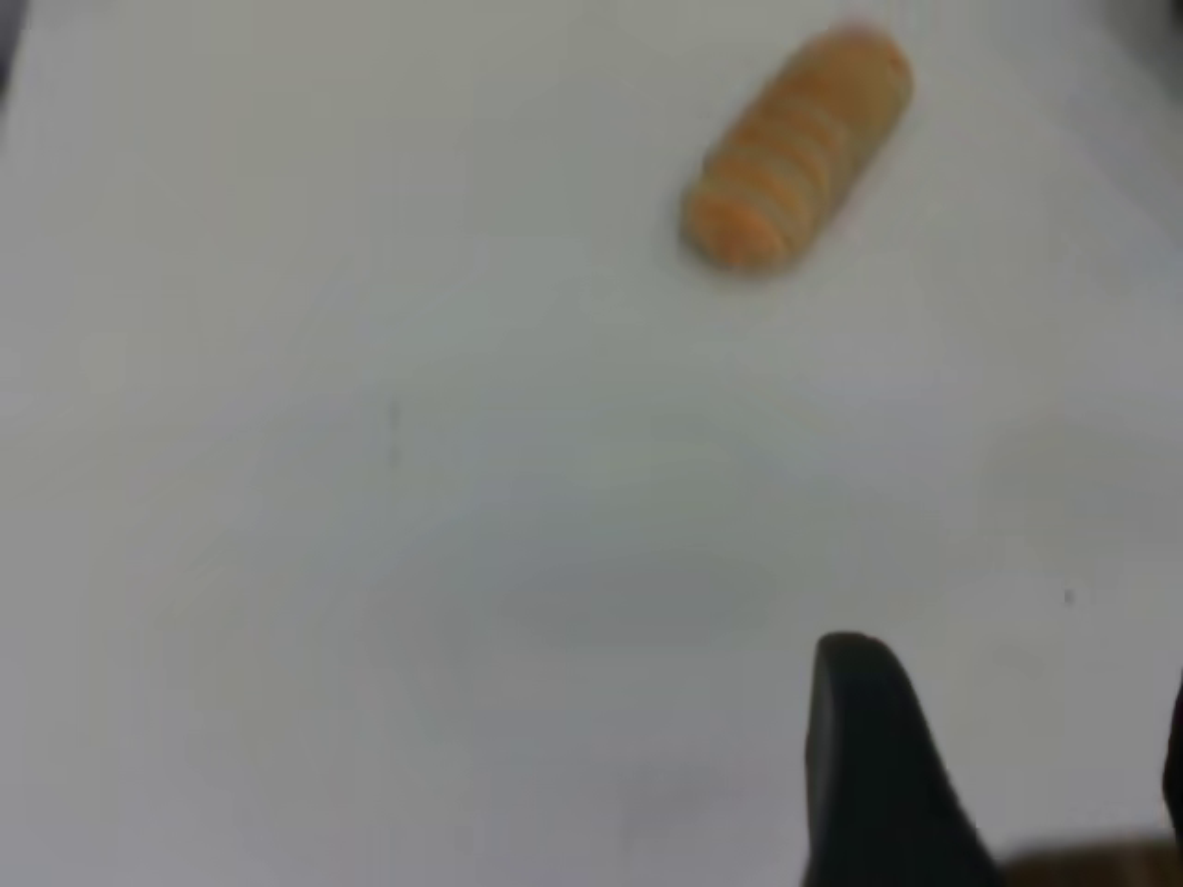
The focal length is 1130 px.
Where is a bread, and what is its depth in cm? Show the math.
Location: (799, 150)
Edges: (711, 264), (884, 33)
Span in the image = sqrt((884 - 711)^2 + (264 - 33)^2) = 289 px
Physical span: about 14.6 cm
Distance = focal length * physical span / span in the image = 1130 * 14.6 / 289 = 57.1 cm
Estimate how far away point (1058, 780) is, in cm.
42.8
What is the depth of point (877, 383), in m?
0.51
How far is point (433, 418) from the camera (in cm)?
51.5
